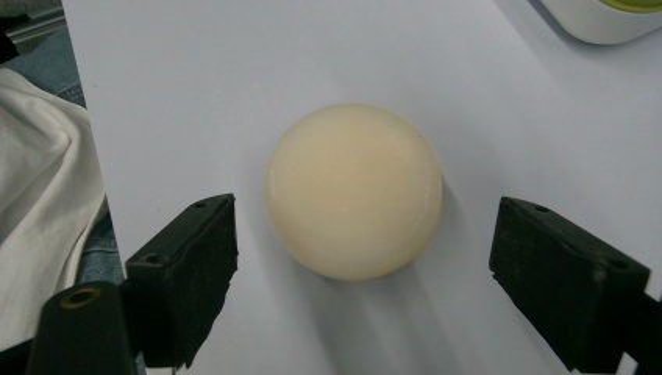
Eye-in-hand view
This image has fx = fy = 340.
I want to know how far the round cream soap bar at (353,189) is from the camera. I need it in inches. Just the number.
5

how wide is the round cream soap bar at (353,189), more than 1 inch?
Yep

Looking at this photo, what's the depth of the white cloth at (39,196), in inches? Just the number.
10

